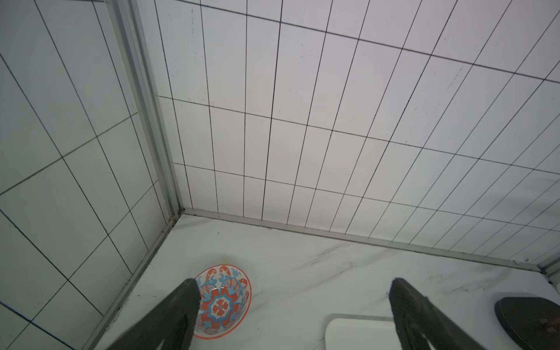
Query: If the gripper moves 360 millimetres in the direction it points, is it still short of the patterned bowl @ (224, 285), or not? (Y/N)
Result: N
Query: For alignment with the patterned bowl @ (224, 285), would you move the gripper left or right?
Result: The patterned bowl @ (224, 285)? left.
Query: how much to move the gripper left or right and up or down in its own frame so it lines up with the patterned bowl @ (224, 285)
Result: It's 135 millimetres left and 286 millimetres down in the gripper's frame.
